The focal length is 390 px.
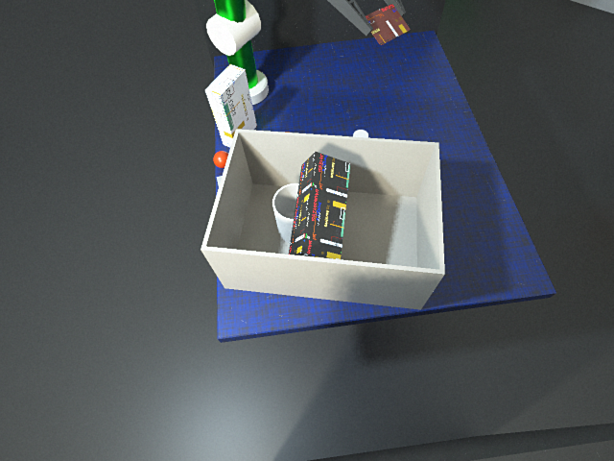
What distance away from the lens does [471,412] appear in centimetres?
127.5

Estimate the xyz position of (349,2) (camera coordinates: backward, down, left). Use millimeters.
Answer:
(-611, -357, -67)

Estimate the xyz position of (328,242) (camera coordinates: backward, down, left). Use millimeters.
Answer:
(-657, 20, -36)

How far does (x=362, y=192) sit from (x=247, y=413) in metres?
0.881

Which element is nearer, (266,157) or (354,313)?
(354,313)

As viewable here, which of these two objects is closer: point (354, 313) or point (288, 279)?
point (288, 279)

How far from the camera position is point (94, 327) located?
147.1cm

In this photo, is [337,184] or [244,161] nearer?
[337,184]

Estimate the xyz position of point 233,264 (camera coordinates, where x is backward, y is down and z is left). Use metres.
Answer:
(-0.659, 0.058, 0.124)

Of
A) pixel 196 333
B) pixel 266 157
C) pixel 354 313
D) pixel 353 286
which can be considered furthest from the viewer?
pixel 196 333

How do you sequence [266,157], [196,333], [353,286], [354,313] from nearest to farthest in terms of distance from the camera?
[353,286]
[354,313]
[266,157]
[196,333]

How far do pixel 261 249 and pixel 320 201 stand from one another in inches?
7.92

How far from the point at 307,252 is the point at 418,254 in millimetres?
256

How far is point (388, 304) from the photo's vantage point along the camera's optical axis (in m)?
0.733

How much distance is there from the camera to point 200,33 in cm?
233.2

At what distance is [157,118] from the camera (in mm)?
1997

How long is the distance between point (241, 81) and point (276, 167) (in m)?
0.205

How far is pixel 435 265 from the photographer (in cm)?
62.4

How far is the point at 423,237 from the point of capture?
2.415 feet

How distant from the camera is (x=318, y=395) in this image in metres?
1.321

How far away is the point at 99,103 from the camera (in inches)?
81.54

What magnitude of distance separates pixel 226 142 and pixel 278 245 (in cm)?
30.5

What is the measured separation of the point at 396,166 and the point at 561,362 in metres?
1.068
